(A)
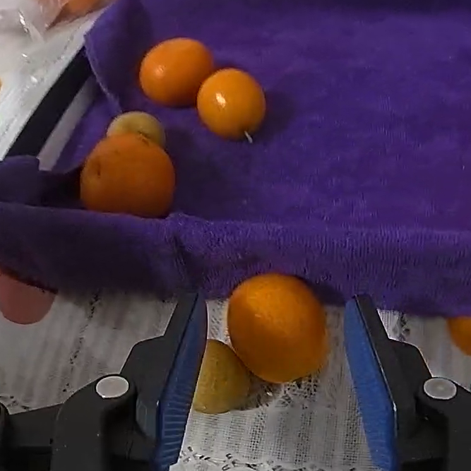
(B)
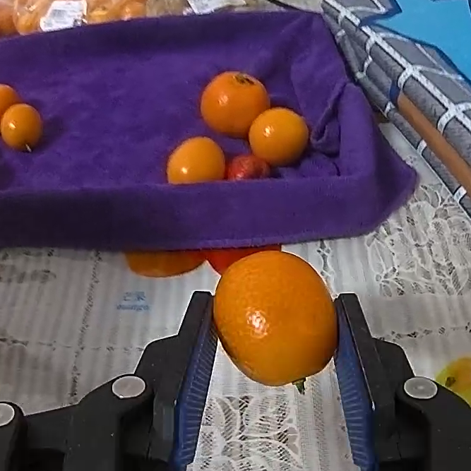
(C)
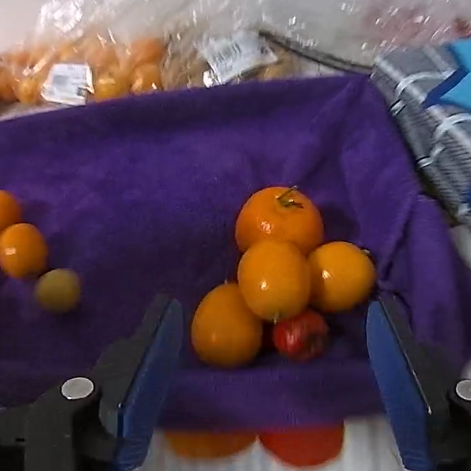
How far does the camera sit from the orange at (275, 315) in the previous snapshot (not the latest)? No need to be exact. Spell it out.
ten centimetres
